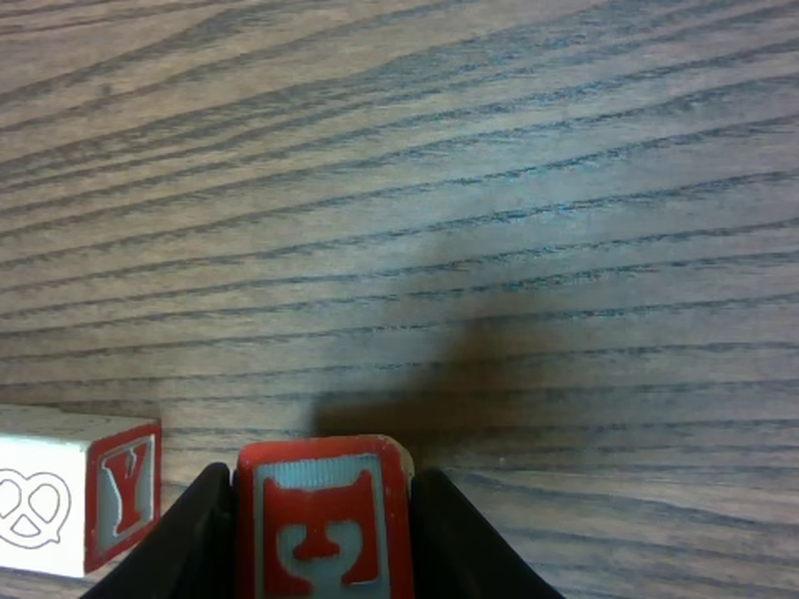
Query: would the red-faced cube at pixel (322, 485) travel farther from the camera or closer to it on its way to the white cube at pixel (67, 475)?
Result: Farther
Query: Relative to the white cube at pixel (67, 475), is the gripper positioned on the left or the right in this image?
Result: Right
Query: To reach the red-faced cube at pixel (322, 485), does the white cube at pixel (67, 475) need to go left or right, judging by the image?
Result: Right
